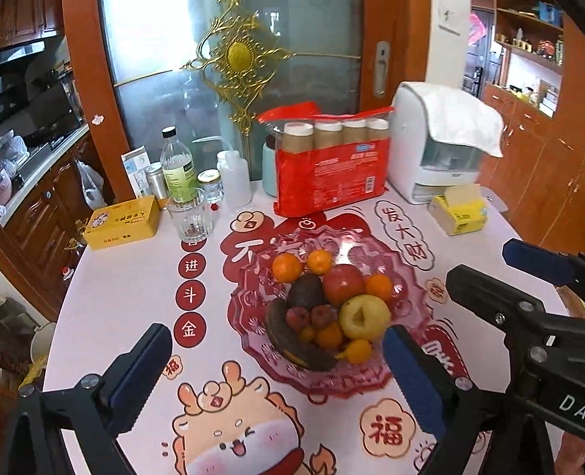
Ranking the yellow tissue pack at [461, 215] and the yellow pear at [364, 316] by depth, the farther comes out as the yellow tissue pack.
Between the cloth at [458, 116] and the red apple at [343, 283], the one that lies farther from the camera is the cloth.
The depth at the yellow tin at [122, 222] is 487 mm.
Between the pink patterned fruit plate at [405, 305] and pixel [113, 114], the one more in the foreground is the pink patterned fruit plate at [405, 305].
Relative to the camera, the avocado at [306, 291] sits at a depth of 366 mm.
Pixel [343, 234] has a depth from the camera of 435 mm.
Straight-line distance, the yellow tin at [122, 222] to the yellow pear at [364, 316]: 514 mm.
Pixel [320, 321] is at a depth of 327 mm.
